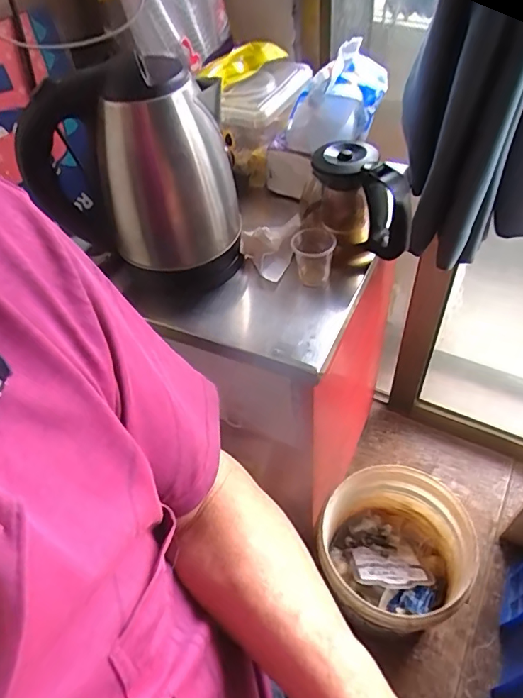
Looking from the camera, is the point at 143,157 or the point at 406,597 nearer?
the point at 143,157

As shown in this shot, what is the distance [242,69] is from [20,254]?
2.158 ft

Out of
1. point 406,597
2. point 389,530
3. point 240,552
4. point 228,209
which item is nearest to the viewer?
point 240,552

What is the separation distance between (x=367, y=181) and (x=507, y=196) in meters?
0.169

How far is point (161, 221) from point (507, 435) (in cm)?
97.3

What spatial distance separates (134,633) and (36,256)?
0.187m

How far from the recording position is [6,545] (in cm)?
16.0

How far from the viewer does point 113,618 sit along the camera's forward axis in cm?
22.9

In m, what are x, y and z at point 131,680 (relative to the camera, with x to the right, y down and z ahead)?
(-0.063, 0.160, 0.237)

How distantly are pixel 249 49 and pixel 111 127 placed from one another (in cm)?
37.1

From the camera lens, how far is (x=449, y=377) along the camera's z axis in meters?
1.282

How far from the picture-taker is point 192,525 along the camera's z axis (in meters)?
0.353

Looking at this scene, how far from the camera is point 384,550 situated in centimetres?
100.4

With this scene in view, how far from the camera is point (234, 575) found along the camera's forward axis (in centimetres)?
32.3

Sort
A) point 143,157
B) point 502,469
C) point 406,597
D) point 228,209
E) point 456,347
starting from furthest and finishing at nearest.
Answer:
point 456,347 > point 502,469 > point 406,597 > point 228,209 > point 143,157

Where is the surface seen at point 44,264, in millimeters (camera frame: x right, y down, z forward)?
(-103, -40, 234)

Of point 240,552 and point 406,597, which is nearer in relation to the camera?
point 240,552

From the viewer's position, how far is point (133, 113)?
49.4cm

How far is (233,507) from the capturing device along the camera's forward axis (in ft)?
1.151

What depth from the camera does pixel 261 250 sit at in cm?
64.2

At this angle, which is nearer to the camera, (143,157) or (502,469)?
(143,157)

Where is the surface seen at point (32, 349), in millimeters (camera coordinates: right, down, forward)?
(-98, 0, 210)

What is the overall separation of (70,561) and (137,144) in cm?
43.9
